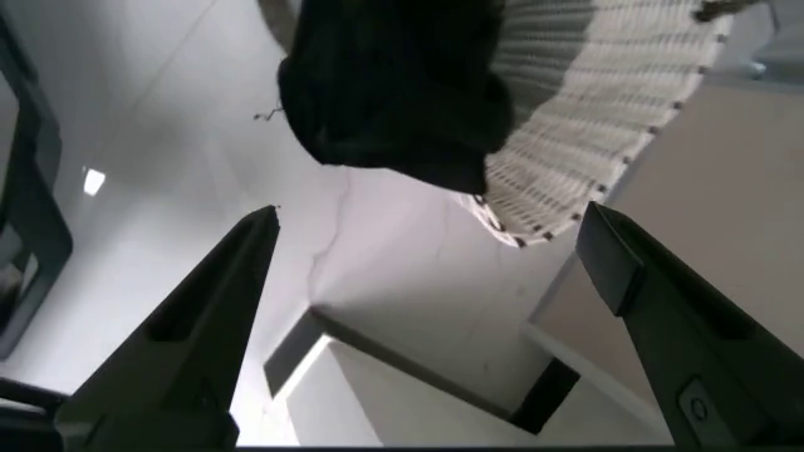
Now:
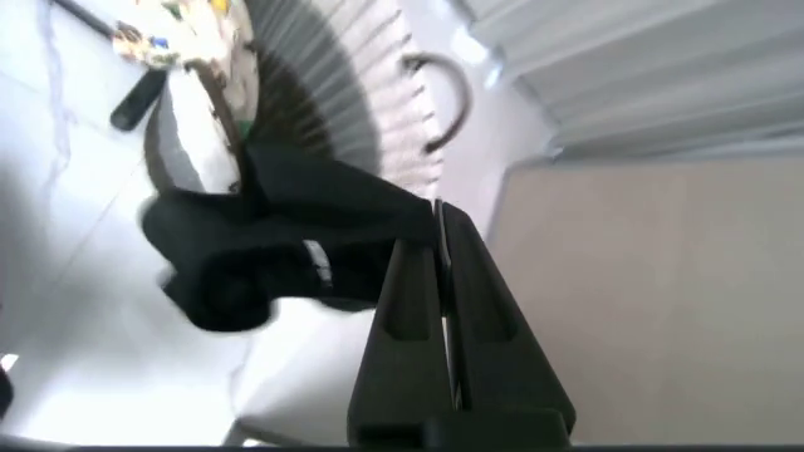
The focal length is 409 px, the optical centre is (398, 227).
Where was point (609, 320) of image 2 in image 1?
[794, 320]
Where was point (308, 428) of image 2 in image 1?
[382, 329]
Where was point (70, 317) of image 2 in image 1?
[149, 152]
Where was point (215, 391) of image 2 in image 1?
[295, 270]
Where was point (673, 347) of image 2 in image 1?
out of view
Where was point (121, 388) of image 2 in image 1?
[197, 245]
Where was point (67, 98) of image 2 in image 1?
out of view
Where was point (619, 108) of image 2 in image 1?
out of view
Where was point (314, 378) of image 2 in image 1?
[401, 280]
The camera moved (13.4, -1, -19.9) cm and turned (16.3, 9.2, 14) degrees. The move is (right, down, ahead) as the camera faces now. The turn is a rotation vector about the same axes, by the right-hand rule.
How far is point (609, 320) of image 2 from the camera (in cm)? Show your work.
Same point in image 1: (794, 320)
Lens distortion: too large to triangulate
Depth by eye: about 99.5 cm
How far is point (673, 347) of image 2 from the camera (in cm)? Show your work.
Same point in image 1: out of view, so can't triangulate
Depth by eye: about 87.9 cm
